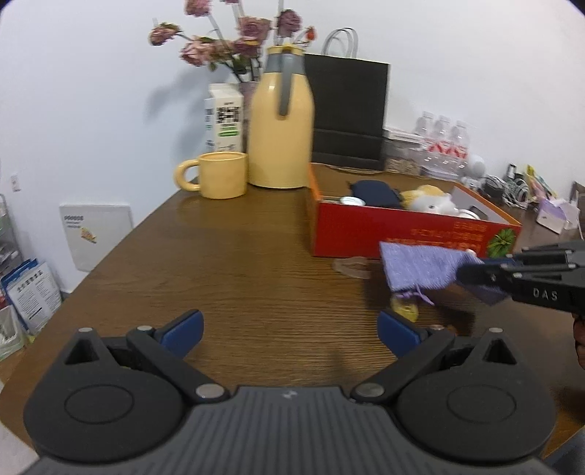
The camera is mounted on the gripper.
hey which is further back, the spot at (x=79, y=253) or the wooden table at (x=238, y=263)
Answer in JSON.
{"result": "spot at (x=79, y=253)"}
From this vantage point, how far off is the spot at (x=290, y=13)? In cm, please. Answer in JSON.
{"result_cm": 44.4}
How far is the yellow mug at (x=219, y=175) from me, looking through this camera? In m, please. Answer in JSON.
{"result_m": 0.476}
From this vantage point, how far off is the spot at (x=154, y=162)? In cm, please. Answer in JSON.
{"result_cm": 79.7}
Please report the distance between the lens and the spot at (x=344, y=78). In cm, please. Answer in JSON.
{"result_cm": 58.1}
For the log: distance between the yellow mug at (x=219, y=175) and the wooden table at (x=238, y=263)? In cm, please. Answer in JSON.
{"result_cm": 23.3}
